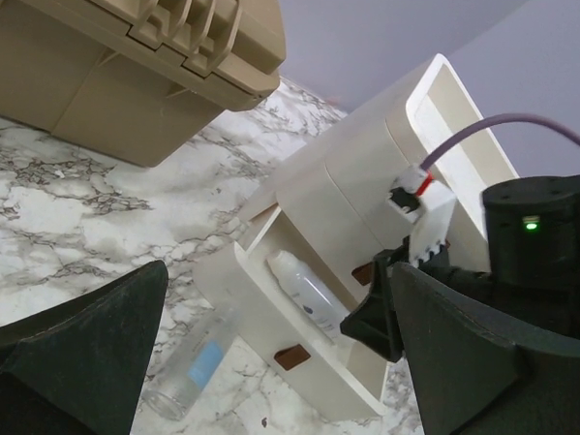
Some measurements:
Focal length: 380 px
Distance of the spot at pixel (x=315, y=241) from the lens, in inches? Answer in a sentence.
From the viewpoint of this photo, the spot at pixel (x=315, y=241) is 17.7 in away.
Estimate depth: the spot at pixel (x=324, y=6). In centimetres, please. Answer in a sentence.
The spot at pixel (x=324, y=6) sits 63.6 cm from the camera.
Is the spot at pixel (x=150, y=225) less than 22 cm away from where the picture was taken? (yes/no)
no
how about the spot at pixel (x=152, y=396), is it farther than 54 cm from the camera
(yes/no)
no
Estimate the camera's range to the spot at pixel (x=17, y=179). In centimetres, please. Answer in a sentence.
The spot at pixel (x=17, y=179) lies at roughly 32.4 cm from the camera.
